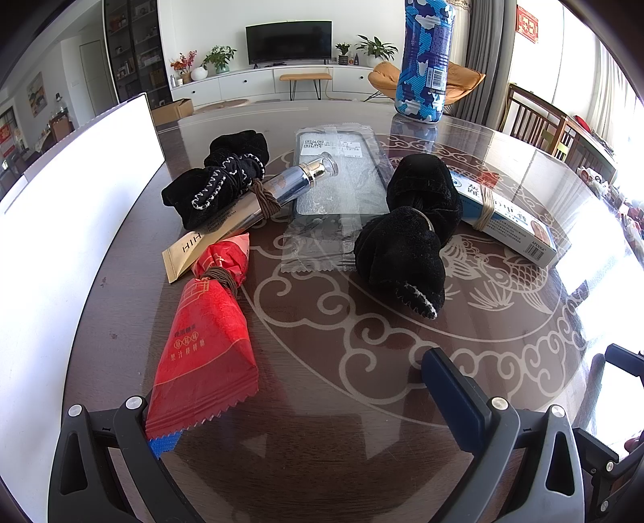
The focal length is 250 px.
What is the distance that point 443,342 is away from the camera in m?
0.12

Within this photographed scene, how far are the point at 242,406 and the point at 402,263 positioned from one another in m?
0.10

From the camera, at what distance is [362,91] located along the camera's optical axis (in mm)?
2011

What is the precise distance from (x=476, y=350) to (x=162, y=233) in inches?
9.33

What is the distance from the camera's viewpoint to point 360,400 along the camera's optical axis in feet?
0.34

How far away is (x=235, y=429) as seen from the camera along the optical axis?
3.71 inches

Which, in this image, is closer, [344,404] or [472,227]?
[344,404]

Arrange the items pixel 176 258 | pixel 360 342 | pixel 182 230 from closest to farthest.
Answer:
pixel 360 342 < pixel 176 258 < pixel 182 230

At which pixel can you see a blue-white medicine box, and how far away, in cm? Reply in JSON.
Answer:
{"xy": [511, 221], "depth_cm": 14.4}

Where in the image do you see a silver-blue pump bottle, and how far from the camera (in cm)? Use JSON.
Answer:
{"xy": [274, 189], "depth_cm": 15.3}

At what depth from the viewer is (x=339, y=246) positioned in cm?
15.5

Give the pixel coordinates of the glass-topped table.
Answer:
[362,402]

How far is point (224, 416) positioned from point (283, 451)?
0.03 metres

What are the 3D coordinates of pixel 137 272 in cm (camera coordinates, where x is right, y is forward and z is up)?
(-13.2, 14.8, 0.5)

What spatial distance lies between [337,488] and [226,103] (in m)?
2.94

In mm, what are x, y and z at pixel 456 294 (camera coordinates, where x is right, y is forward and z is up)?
(88, 136, -10)

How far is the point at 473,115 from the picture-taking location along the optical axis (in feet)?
5.52

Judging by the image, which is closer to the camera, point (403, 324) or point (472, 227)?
point (403, 324)

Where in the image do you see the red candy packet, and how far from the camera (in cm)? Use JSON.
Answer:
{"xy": [205, 346], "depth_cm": 6.9}

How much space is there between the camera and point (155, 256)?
156 millimetres

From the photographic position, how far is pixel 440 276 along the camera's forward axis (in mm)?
100
